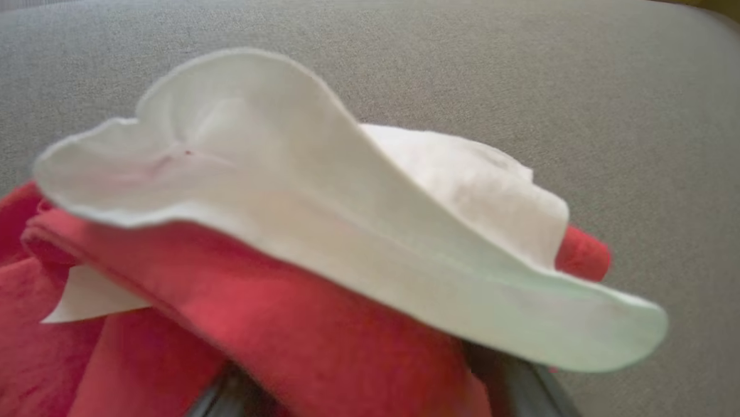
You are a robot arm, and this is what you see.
What is the depth value of the spot at pixel column 697, row 279?
(A) 8.7 inches
(B) 6.0 inches
(C) 12.8 inches
(A)
Work out how far the spot at pixel column 129, row 89 is from the spot at pixel column 5, row 140.
(A) 9.1 inches
(B) 2.3 inches
(C) 4.5 inches
(D) 18.2 inches
(B)
The spot at pixel column 522, row 69 vs the spot at pixel column 129, row 89, which is nearer the lens?
(A) the spot at pixel column 522, row 69
(B) the spot at pixel column 129, row 89
(B)
Which would the camera see as farther away: the spot at pixel column 5, row 140 or the spot at pixel column 86, row 8?
(A) the spot at pixel column 86, row 8
(B) the spot at pixel column 5, row 140
(A)
What's the distance from my viewpoint to the spot at pixel column 419, row 80?
(A) 15.1 inches
(B) 5.4 inches
(C) 9.0 inches
(D) 25.3 inches
(C)
How far is it from the spot at pixel column 86, row 8 over to the spot at pixel column 686, row 270?
(A) 6.8 inches
(B) 15.8 inches
(C) 24.2 inches
(D) 10.4 inches
(B)
Can you tell how far the spot at pixel column 686, row 270 is from the camera?
(A) 17.6 inches
(B) 8.7 inches
(B)
